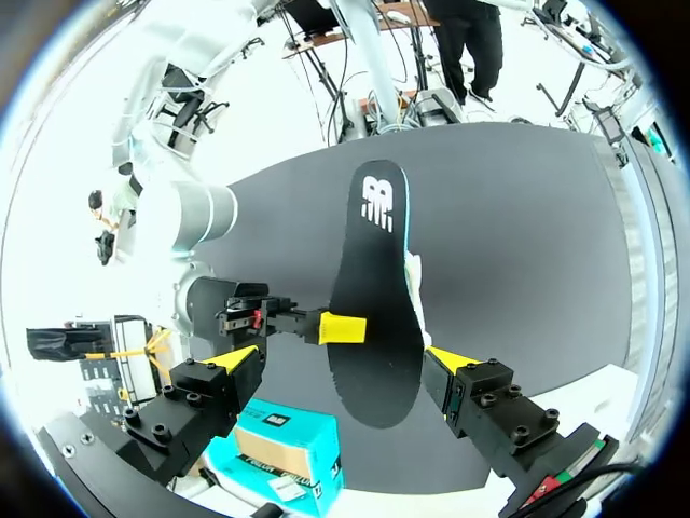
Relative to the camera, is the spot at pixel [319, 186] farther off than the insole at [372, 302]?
yes

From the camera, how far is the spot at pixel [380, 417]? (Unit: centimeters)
about 17.7 centimetres

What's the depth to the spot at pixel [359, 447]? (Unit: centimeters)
about 44.0 centimetres

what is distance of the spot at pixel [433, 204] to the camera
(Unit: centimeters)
about 45.2 centimetres

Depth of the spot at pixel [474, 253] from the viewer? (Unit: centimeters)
about 41.2 centimetres

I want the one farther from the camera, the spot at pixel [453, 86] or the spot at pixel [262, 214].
the spot at pixel [453, 86]

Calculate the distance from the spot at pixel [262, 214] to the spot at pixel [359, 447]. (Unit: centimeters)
about 68.4 centimetres

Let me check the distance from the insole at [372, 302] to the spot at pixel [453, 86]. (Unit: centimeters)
about 164.0 centimetres

